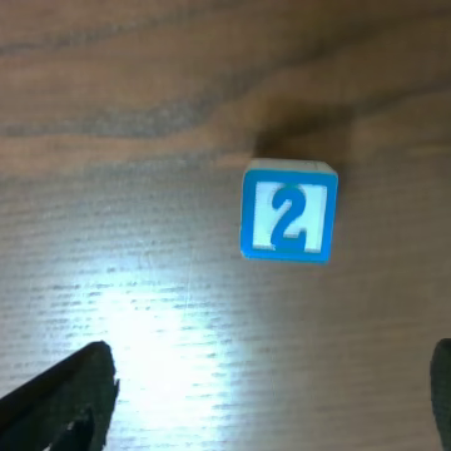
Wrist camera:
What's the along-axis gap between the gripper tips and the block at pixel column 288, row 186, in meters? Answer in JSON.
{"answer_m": 0.048}

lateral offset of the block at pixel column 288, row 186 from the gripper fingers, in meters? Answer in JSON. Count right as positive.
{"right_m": 0.007}

